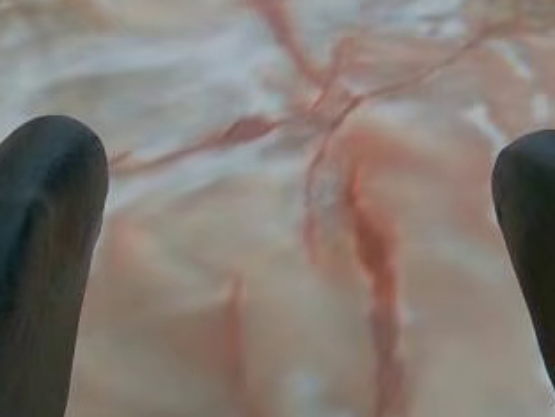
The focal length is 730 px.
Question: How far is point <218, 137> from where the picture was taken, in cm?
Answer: Maybe 26.8 cm.

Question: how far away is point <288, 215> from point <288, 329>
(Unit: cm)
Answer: 4.7 cm or so.

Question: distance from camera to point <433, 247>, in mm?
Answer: About 226 mm.

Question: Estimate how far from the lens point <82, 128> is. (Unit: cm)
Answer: Estimated at 10.1 cm.

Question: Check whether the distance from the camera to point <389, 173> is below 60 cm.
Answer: Yes.

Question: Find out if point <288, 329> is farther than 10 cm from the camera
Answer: Yes.

